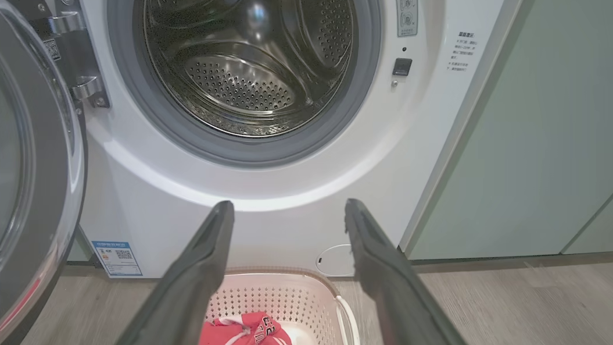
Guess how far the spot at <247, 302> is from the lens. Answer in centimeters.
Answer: Roughly 53.5 centimeters
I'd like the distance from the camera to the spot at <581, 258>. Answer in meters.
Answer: Roughly 0.831 meters
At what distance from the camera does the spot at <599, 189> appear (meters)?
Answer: Roughly 0.582 meters
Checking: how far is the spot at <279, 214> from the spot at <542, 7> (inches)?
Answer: Roughly 18.6 inches
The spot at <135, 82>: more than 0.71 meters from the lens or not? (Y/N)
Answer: N
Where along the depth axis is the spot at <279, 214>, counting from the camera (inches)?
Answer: Roughly 20.2 inches
